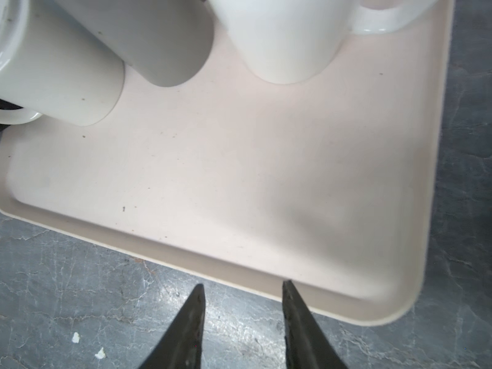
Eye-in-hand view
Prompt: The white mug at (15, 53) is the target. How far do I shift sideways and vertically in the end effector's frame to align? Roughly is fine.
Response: left by 6 inches / up by 4 inches

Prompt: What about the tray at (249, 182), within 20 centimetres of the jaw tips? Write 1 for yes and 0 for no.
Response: 1

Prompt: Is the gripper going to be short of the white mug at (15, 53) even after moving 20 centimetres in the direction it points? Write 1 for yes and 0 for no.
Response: 0

